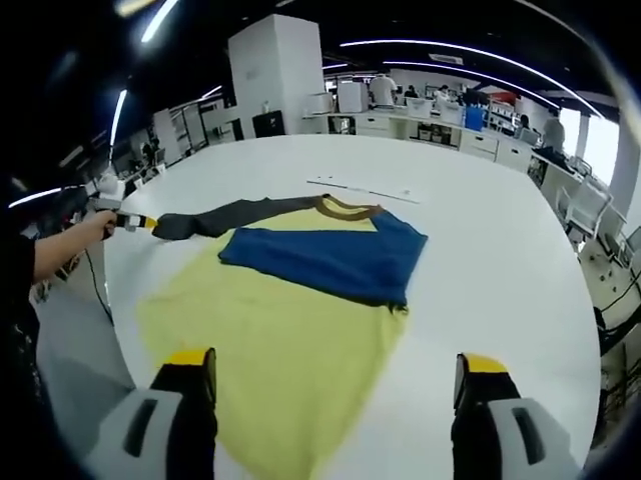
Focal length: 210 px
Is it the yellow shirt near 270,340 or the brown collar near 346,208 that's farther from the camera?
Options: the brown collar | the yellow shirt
the brown collar
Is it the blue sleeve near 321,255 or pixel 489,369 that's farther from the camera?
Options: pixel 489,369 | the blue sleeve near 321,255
the blue sleeve near 321,255
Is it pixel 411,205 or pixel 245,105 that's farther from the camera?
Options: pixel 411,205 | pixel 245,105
pixel 245,105
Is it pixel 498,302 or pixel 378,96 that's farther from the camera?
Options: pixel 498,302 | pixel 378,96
pixel 378,96
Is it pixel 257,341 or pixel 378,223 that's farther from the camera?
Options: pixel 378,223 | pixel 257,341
pixel 378,223
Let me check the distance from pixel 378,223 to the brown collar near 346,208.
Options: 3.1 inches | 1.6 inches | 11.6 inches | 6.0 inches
3.1 inches
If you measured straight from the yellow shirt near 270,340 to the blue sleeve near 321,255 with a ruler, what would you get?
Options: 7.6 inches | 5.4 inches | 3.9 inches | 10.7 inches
5.4 inches
